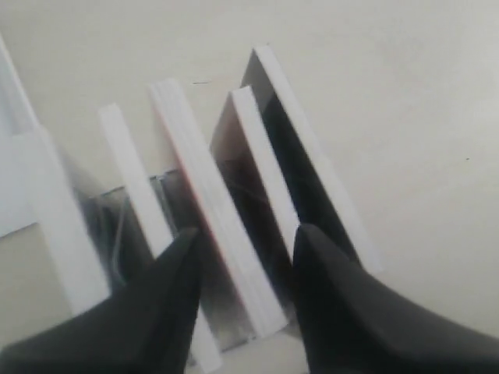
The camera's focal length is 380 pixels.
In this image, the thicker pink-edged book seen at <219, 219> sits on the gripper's left.
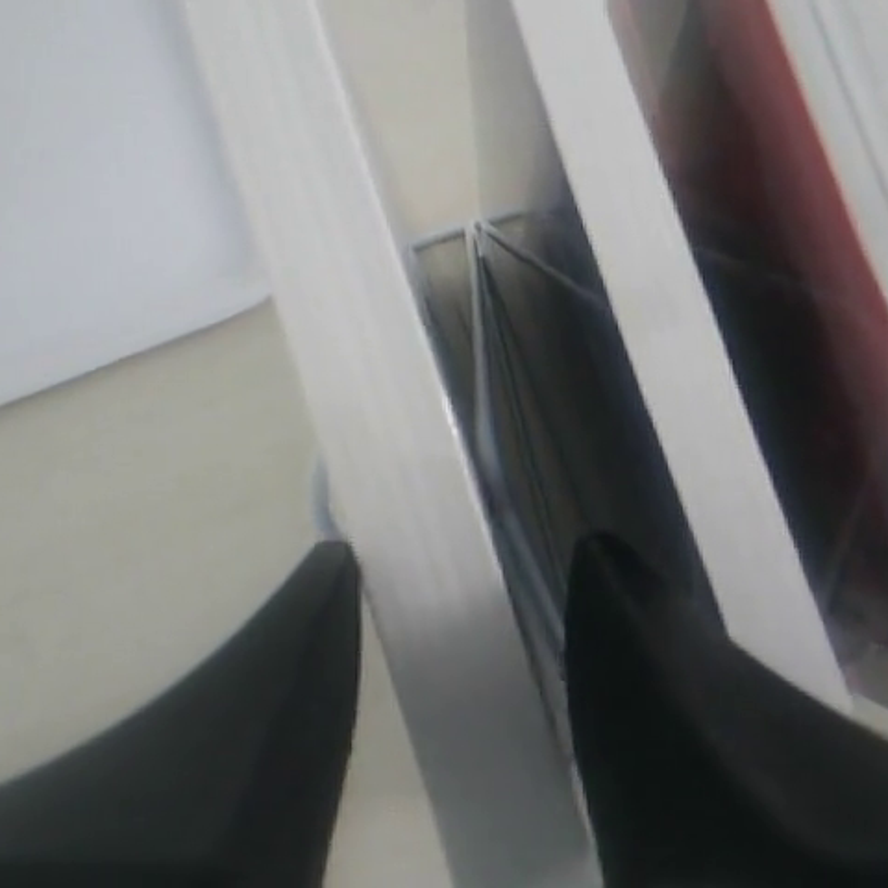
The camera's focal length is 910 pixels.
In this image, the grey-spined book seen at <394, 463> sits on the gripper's left.
